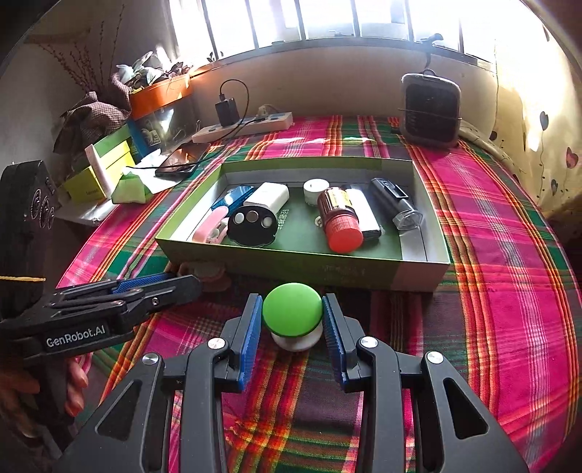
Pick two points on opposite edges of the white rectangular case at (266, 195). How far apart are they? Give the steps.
Actual span ≈ 3.6 cm
Opposite edges: (254, 191), (285, 202)
Span in the image = √((285 − 254)² + (202 − 191)²) = 33 px
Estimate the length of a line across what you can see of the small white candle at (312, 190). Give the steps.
Actual span ≈ 2.9 cm
Opposite edges: (305, 202), (320, 179)
Span in the image = √((320 − 305)² + (202 − 179)²) = 27 px
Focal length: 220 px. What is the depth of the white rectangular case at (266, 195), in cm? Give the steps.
Distance = focal length × actual span / span in the image = 220 × 3.6 / 33 = 24.0 cm
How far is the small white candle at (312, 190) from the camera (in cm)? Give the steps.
Distance = focal length × actual span / span in the image = 220 × 2.9 / 27 = 23.6 cm
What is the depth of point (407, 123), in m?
0.31
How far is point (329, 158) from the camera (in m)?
0.24
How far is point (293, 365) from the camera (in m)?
0.13
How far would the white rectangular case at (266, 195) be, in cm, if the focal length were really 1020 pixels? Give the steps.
Distance = focal length × actual span / span in the image = 1020 × 3.6 / 33 = 111.3 cm
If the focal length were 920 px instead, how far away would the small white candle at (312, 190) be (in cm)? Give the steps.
Distance = focal length × actual span / span in the image = 920 × 2.9 / 27 = 98.8 cm
